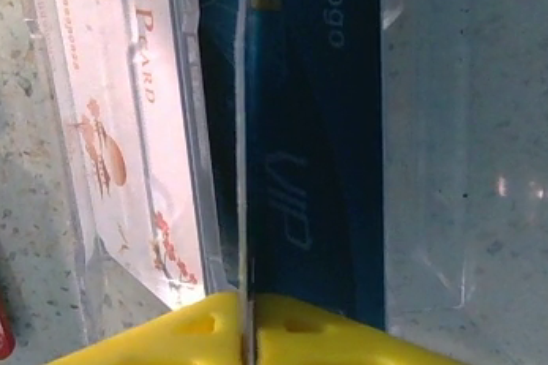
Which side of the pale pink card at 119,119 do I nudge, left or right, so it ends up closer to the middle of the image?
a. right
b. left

b.

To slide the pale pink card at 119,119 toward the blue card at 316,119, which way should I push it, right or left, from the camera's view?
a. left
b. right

b.

